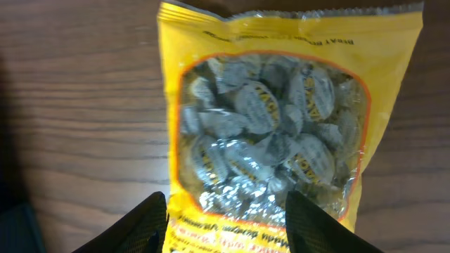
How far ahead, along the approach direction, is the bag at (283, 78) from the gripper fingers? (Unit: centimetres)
2.2
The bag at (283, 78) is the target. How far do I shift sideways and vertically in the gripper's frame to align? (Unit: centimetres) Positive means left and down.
[-2.5, -5.0]
